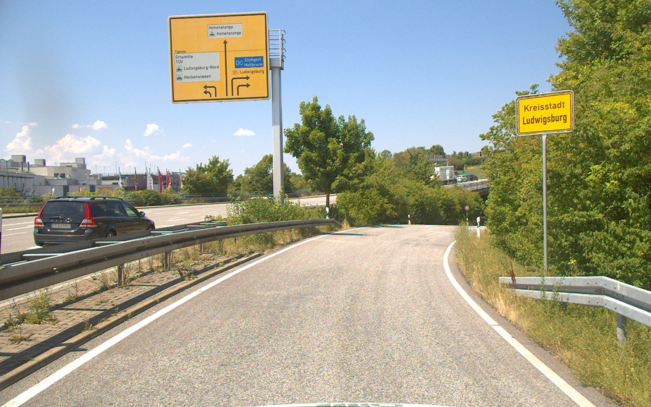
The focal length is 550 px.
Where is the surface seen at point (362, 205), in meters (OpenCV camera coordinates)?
(2.48, 0.37, 42.68)

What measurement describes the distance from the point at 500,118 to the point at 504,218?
11.2ft

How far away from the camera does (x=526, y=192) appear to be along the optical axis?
11.5 metres

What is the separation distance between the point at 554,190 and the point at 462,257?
17.6ft

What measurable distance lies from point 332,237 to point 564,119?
1436 centimetres

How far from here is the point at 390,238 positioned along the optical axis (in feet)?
77.9

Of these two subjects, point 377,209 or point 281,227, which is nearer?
point 281,227

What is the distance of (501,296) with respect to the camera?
333 inches

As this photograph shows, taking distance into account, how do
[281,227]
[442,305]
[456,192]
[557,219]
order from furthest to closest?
1. [456,192]
2. [281,227]
3. [557,219]
4. [442,305]

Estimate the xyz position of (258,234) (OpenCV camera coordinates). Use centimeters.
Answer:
(-221, 98, 1671)

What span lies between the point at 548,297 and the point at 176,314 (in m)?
4.86

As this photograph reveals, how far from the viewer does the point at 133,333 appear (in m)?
6.10

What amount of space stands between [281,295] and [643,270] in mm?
5518

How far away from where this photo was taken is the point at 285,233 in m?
20.4

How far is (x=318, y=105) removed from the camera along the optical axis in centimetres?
3395

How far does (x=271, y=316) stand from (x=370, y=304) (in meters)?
1.73

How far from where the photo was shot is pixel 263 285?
9750mm

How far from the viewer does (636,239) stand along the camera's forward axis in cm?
835

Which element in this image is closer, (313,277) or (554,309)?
(554,309)

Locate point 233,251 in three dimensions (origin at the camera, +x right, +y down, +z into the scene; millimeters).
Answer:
(-2574, 1280, 14436)

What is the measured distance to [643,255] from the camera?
8.65 meters

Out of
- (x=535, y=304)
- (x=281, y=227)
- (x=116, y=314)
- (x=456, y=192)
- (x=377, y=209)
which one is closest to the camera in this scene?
(x=116, y=314)

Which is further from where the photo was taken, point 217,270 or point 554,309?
point 217,270
